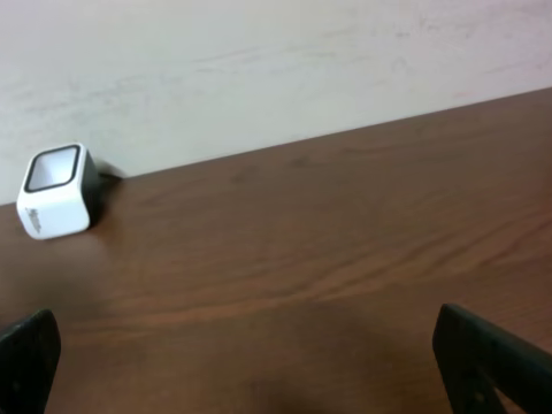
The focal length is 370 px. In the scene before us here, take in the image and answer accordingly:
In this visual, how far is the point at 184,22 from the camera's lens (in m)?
0.505

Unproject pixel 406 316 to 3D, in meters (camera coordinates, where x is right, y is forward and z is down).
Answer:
(0.101, 0.302, 0.086)

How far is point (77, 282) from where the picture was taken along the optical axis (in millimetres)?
391

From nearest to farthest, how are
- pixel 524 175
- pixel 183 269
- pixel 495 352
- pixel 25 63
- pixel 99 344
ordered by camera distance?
pixel 495 352 < pixel 99 344 < pixel 183 269 < pixel 524 175 < pixel 25 63

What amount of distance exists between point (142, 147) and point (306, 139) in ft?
0.879

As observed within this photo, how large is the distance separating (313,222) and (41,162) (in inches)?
15.09

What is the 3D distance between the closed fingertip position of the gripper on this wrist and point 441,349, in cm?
5.0

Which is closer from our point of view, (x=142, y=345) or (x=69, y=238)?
(x=142, y=345)

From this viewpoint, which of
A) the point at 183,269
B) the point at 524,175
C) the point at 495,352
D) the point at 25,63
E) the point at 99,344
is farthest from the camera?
the point at 25,63

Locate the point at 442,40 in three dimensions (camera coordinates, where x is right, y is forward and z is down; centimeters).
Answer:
(24.7, 57.9, -24.9)

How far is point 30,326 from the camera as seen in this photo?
0.079 meters

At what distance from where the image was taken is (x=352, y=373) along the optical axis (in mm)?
266

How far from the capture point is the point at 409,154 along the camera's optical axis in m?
0.526

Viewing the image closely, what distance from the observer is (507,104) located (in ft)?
2.014

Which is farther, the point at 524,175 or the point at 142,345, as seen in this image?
the point at 524,175

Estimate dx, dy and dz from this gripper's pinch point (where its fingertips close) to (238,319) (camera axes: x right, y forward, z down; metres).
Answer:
(-0.024, 0.225, 0.062)

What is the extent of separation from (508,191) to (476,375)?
398 millimetres

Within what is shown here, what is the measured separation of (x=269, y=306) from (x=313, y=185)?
0.207 m

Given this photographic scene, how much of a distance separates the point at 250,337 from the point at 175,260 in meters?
0.140

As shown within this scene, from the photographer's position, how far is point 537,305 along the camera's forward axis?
0.971ft

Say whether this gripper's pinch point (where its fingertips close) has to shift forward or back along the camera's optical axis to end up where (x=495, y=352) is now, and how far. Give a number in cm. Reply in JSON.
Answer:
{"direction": "back", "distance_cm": 1.7}

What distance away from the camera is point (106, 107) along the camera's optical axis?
0.543 meters

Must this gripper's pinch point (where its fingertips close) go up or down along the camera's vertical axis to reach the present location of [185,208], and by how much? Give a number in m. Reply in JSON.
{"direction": "up", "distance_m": 0.032}

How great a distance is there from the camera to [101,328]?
1.081 ft

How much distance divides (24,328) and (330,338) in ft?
0.809

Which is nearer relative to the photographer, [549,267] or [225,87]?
[549,267]

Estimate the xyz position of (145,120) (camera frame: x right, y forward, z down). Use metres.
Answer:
(-0.203, 0.562, -0.135)
